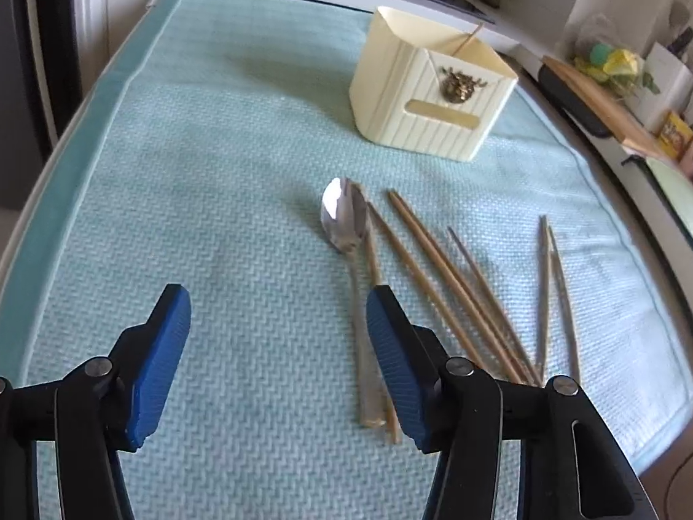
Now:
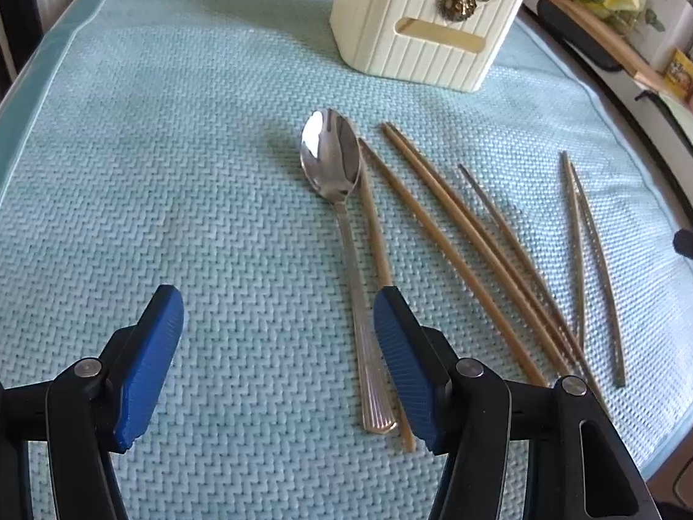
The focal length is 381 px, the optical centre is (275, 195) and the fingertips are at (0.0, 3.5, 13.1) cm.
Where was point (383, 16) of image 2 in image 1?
[394, 98]
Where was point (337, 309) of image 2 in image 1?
[344, 333]
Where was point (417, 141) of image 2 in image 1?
[415, 205]
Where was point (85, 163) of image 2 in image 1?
[145, 203]
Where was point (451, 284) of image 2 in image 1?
[433, 321]
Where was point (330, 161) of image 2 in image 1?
[344, 220]
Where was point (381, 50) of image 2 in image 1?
[391, 125]
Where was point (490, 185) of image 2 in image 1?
[473, 244]
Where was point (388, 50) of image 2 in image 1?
[397, 126]
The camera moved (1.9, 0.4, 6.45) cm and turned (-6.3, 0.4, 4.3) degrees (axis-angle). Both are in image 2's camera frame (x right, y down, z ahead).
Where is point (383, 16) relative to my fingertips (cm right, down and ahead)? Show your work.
Same point in image 1: (394, 98)
Lens distortion: too large to triangulate
Depth by eye ~ 28.9 cm
Right of the camera ~ 9.1 cm
Down from the camera ~ -15.2 cm
Offset = (right, down, depth) - fingertips = (9.1, -15.2, 28.9) - (0.0, 3.5, 13.1) = (9.1, -18.7, 15.8) cm
Would the fingertips close on that exact spot? no
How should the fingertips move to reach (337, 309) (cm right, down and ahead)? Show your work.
Same point in image 1: (344, 333)
Lens distortion: too large to triangulate
Depth by eye ~ 19.2 cm
Right of the camera ~ 3.2 cm
Down from the camera ~ 6.0 cm
Offset = (right, down, depth) - fingertips = (3.2, 6.0, 19.2) - (0.0, 3.5, 13.1) = (3.2, 2.5, 6.1) cm
Would the fingertips close on that exact spot? no
